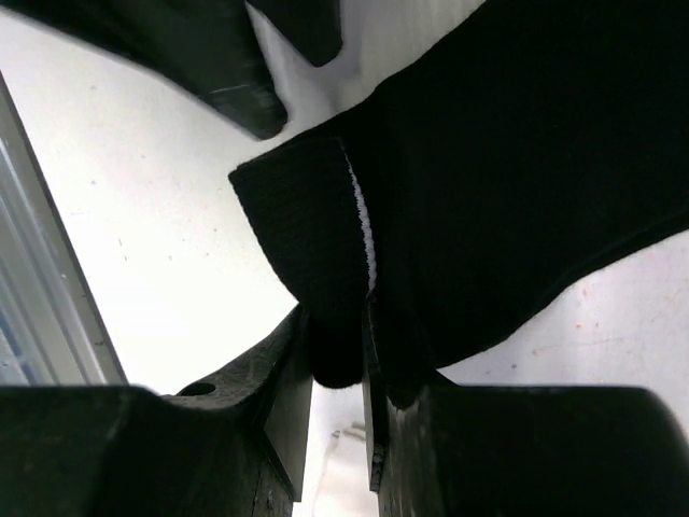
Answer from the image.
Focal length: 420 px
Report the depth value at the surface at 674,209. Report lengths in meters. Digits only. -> 0.118
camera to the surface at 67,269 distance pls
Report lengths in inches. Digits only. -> 8.6
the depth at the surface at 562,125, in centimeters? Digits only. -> 11.9
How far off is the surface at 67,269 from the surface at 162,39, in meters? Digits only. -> 0.182
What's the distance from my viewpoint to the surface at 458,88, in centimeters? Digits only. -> 12.5
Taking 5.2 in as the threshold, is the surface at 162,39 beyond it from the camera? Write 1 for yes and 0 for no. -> 0
